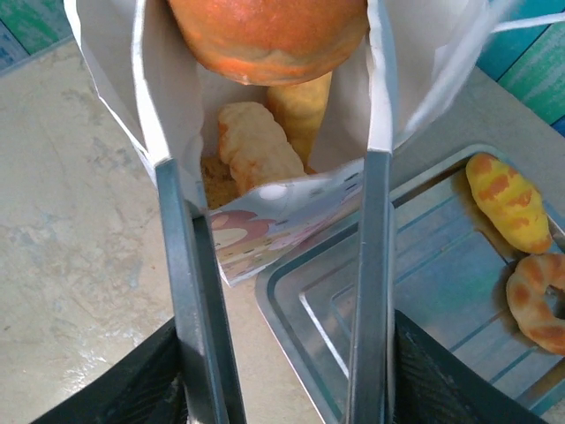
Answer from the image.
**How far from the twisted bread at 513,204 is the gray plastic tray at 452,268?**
9.5 centimetres.

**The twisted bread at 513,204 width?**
5.8 centimetres.

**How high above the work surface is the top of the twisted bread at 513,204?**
4.1 centimetres.

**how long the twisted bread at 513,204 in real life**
12.7 centimetres.

